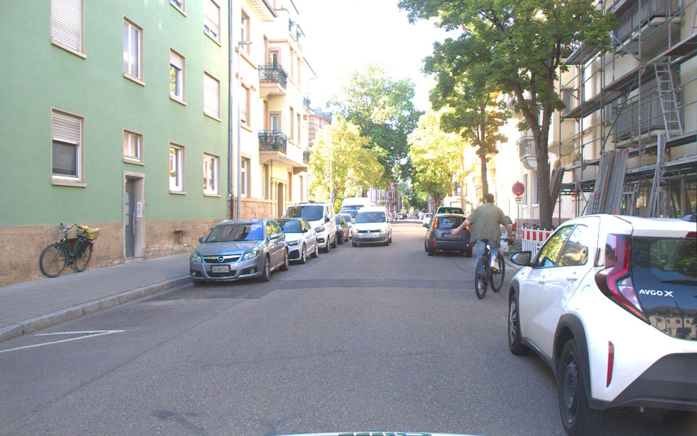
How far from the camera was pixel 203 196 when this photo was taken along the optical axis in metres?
22.3

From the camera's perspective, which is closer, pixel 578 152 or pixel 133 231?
pixel 133 231

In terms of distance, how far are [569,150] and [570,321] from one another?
2334 cm

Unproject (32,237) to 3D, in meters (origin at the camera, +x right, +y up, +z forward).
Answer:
(-6.70, -0.47, 12.22)

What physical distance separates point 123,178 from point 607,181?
12.9 m

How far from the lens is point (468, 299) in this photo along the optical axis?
34.2ft

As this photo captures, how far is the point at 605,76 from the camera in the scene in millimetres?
20078

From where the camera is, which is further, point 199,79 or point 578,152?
point 578,152

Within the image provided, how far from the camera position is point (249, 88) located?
28.7m

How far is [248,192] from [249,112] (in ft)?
12.3

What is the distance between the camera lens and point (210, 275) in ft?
42.4

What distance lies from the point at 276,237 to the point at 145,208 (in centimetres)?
536

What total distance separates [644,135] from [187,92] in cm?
1477

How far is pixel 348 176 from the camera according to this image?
5900 centimetres

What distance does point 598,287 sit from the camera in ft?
13.1

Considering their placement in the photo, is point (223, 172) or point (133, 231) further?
point (223, 172)

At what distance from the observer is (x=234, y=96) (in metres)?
26.0

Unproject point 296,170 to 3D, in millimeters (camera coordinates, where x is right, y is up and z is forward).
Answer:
(-3916, 2829, 39337)

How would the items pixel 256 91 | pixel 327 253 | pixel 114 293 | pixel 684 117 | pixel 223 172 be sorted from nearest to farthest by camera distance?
1. pixel 114 293
2. pixel 684 117
3. pixel 327 253
4. pixel 223 172
5. pixel 256 91

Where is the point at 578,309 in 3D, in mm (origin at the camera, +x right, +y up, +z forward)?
(1600, -644, 4184)

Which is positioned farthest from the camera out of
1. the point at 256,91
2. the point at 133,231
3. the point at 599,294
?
the point at 256,91

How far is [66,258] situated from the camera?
12.7 meters

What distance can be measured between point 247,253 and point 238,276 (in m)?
0.53
